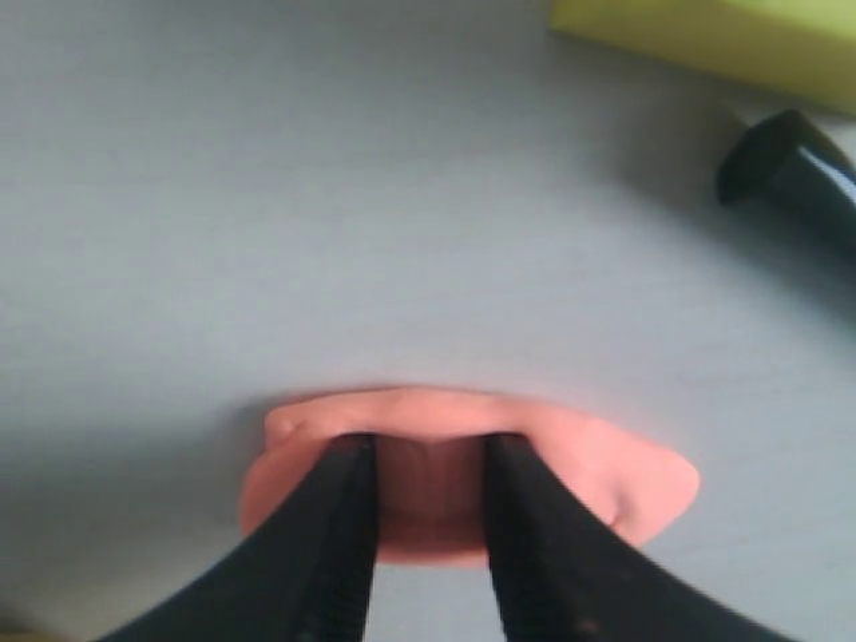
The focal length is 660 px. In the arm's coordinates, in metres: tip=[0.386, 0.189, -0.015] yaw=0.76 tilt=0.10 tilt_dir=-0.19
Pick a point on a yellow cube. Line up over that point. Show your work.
Yellow cube: at (785, 46)
Spot straight below the gripper: (434, 480)
Error right in the picture ~ 0.041 m
Error up in the picture ~ 0.075 m
Picture right, in the arm's axes = (cos(yaw), sin(yaw)) = (cos(0.76), sin(0.76)) = (0.725, 0.689)
Picture up, in the arm's axes = (-sin(yaw), cos(yaw)) = (-0.689, 0.725)
Move = error right * picture right + error up * picture up = 0.041 * (0.725, 0.689) + 0.075 * (-0.689, 0.725) = (-0.022, 0.083) m
New position = tip + move = (0.386, 0.189) + (-0.022, 0.083) = (0.364, 0.272) m
Length of the move = sqrt((-0.022)**2 + 0.083**2) = 0.086 m
Already lined up (within 0.02 m)? 0.086 >= 0.02, so no
